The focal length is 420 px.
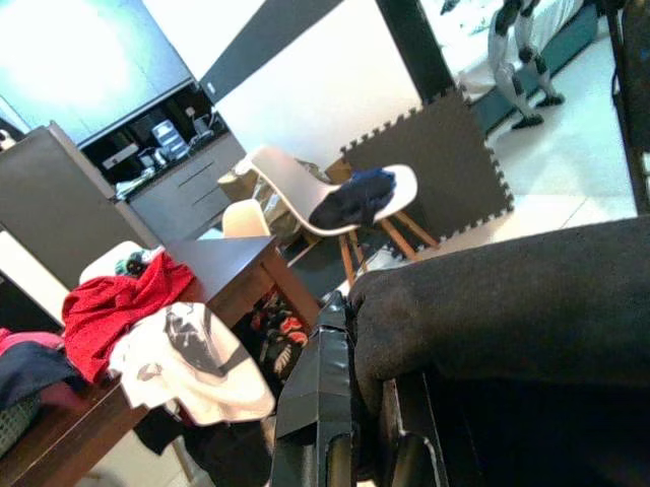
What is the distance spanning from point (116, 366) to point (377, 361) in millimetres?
701

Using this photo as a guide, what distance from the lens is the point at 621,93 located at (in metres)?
0.92

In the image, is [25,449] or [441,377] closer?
[441,377]

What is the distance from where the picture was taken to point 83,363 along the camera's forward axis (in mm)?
692

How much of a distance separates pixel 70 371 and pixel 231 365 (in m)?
0.27

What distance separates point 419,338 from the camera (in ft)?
0.22

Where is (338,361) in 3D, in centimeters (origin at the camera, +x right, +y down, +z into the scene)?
(0.2, 2.0, 6.8)

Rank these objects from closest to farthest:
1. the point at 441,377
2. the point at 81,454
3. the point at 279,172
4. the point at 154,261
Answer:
the point at 441,377, the point at 81,454, the point at 154,261, the point at 279,172

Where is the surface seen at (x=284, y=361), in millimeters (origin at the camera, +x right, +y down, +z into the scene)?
(-89, 244, 847)

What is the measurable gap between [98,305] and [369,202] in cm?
78.6

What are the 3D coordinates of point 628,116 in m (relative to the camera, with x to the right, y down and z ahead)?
(0.666, -0.281, 0.916)

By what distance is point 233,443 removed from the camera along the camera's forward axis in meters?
0.81

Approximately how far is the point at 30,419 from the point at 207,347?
1.012 feet

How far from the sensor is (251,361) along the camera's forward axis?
2.376 ft

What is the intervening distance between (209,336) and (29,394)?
0.27 m

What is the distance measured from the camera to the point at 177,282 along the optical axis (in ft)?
2.76

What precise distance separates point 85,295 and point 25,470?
1.066 feet

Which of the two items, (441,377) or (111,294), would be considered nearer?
(441,377)

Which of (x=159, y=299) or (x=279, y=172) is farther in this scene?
(x=279, y=172)

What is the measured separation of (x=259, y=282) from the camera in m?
0.78

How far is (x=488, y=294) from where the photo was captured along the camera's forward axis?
0.224ft

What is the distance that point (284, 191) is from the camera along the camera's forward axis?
1325 mm

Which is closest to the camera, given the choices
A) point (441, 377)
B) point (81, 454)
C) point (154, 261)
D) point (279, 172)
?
point (441, 377)
